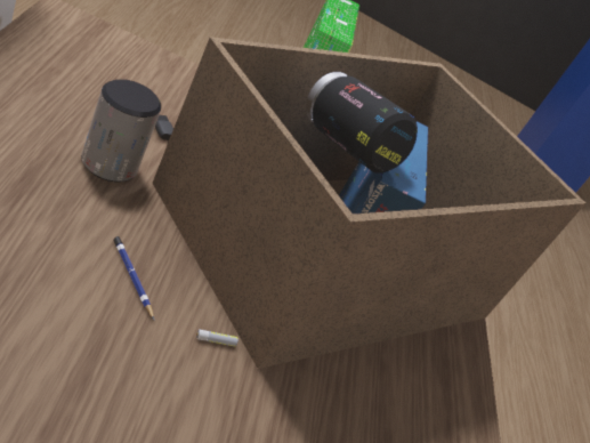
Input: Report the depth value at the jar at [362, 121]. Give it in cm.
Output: 80.9 centimeters.
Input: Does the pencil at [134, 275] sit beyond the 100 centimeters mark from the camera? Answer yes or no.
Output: No.
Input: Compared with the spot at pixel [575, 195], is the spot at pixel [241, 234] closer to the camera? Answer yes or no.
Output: Yes.
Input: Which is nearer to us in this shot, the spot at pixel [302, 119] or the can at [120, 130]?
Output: The can at [120, 130].
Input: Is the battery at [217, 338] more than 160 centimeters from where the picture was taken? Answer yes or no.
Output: No.
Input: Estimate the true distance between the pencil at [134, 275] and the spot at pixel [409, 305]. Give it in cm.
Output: 32.1 centimeters.
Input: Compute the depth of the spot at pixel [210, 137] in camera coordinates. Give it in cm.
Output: 82.0 centimeters.
